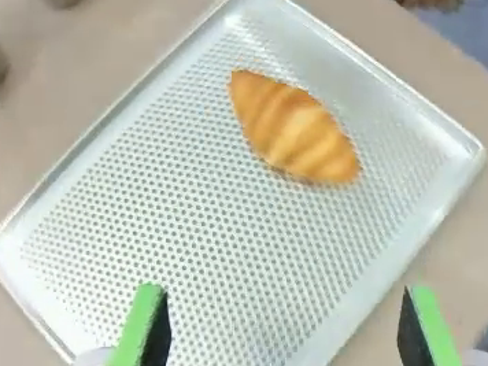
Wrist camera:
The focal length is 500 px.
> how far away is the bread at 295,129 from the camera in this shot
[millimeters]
421 mm
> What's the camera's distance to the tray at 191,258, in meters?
0.433 m
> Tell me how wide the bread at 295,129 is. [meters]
0.070 m
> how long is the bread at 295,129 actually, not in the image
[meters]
0.145 m
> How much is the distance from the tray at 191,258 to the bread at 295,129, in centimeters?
14.7 cm
